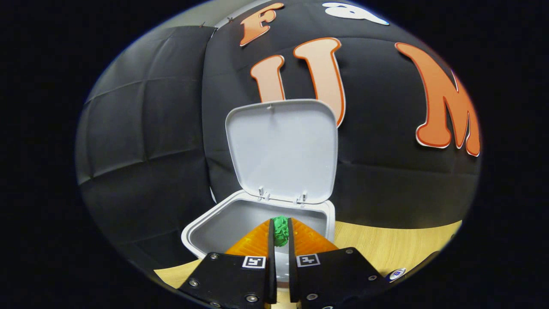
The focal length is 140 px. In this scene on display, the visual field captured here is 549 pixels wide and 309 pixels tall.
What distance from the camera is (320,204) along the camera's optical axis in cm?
24.6

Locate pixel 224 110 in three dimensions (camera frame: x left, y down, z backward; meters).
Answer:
(0.192, -0.211, -0.490)

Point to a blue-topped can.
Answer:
(396, 274)

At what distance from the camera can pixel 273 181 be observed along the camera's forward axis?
28.9 centimetres

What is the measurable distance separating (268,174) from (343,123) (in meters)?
0.22

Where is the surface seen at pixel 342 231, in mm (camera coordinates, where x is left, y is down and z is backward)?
(-300, 363, -465)

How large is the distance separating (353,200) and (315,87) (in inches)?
15.05

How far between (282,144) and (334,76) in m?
0.23

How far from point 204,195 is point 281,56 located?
750 mm

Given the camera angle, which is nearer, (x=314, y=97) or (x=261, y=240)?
(x=261, y=240)

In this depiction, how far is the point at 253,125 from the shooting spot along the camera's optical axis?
25.6 centimetres

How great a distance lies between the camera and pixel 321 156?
0.745 feet

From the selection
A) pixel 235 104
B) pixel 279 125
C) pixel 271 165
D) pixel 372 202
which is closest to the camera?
pixel 279 125

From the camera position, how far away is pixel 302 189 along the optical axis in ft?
0.88

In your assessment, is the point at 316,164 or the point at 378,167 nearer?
the point at 316,164

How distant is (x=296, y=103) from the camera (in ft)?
0.68

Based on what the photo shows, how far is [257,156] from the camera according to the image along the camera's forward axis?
0.28 meters

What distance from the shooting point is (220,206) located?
253 millimetres
